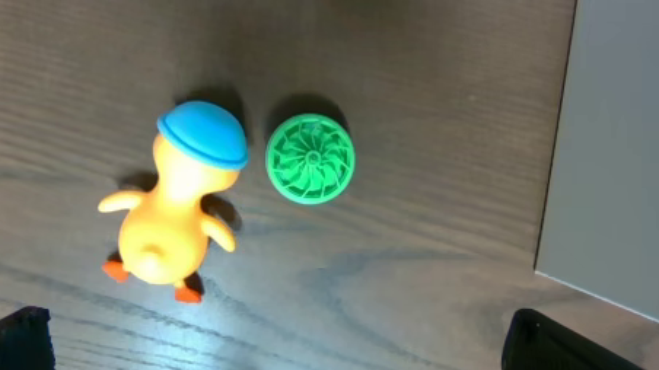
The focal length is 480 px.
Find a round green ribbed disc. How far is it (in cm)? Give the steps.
Position in the image: (312, 152)
Endpoints: (266, 158), (355, 158)
Apparent size = 355 − 266 = 89 px
Actual size ≈ 5.1 cm
Depth = focal length × actual size ÷ apparent size = 480 × 5.1 ÷ 89 = 27.5 cm
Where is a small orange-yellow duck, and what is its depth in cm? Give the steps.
Position in the image: (169, 230)
Endpoints: (134, 276), (236, 120)
Apparent size = √((236 − 134)² + (276 − 120)²) = 186 px
Actual size ≈ 10.0 cm
Depth = focal length × actual size ÷ apparent size = 480 × 10.0 ÷ 186 = 25.8 cm
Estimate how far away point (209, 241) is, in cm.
29.6
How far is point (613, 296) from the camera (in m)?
0.231
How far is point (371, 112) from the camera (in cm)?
29.8
